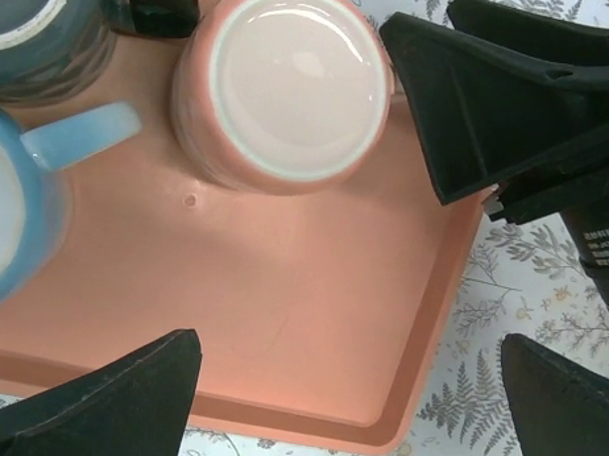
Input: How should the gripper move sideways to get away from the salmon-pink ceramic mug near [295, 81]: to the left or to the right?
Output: Right.
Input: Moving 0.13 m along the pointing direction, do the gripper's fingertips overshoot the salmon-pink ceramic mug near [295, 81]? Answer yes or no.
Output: Yes.
